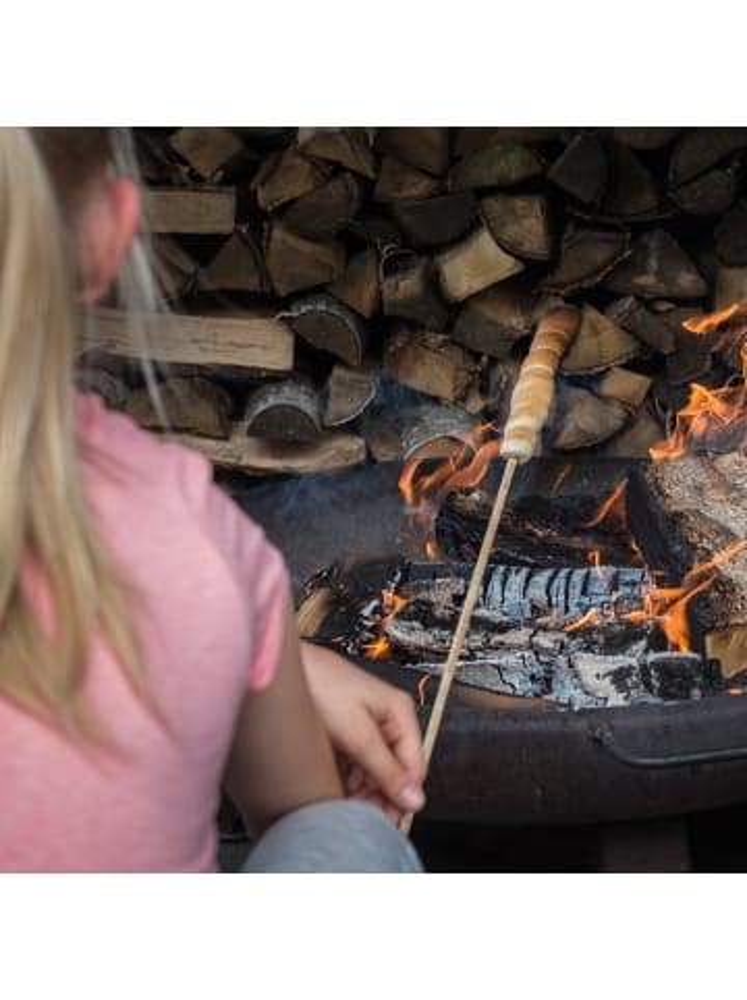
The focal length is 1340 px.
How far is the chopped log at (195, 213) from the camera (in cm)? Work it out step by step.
Endpoints: (144, 209), (236, 209)
Physical size ≈ 16.4 cm
Size in pixels = 236 - 144 = 92 px
Distance from the camera = focal length * physical size / size in pixels = 1340 * 16.4 / 92 = 238.9 cm
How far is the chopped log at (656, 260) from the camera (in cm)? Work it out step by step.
Endpoints: (604, 283), (706, 283)
Physical size ≈ 18.2 cm
Size in pixels = 706 - 604 = 102 px
Distance from the camera = focal length * physical size / size in pixels = 1340 * 18.2 / 102 = 239.1 cm
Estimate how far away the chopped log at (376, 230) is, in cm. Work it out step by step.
Endpoints: (349, 232), (401, 232)
Physical size ≈ 9.2 cm
Size in pixels = 401 - 349 = 52 px
Distance from the camera = focal length * physical size / size in pixels = 1340 * 9.2 / 52 = 237.1 cm
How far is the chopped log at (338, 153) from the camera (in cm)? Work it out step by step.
Endpoints: (299, 130), (375, 162)
Physical size ≈ 14.1 cm
Size in pixels = sqrt((375 - 299)^2 + (162 - 130)^2) = 82 px
Distance from the camera = focal length * physical size / size in pixels = 1340 * 14.1 / 82 = 230.4 cm
